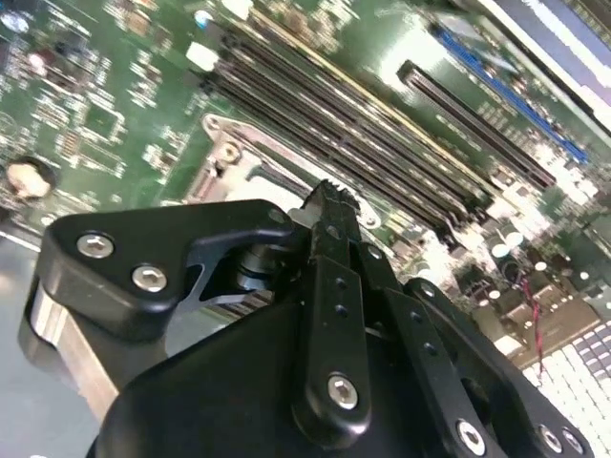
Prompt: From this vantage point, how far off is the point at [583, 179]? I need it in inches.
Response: That's 7.3in.

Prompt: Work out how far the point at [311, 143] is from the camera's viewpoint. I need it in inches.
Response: Roughly 7.0in from the viewpoint.

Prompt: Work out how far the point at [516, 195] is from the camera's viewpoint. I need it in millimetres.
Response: Roughly 190mm.

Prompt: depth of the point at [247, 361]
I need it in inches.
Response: Close to 2.7in.

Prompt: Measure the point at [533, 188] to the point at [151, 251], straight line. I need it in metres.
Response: Estimated: 0.185m.

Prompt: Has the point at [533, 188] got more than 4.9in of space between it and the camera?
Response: yes

